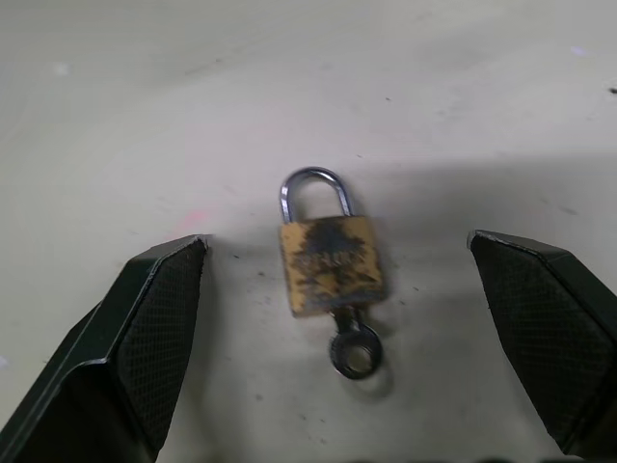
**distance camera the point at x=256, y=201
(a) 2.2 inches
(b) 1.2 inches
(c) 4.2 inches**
c

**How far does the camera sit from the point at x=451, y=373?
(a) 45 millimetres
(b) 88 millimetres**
b

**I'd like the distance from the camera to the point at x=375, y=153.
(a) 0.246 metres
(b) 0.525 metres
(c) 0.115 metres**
c

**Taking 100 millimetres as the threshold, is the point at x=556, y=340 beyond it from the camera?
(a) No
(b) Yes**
a

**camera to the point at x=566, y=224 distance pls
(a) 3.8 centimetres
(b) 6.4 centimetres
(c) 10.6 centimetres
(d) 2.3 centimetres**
c

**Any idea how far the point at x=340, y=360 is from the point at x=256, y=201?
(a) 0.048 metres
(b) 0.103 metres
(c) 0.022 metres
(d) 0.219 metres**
a

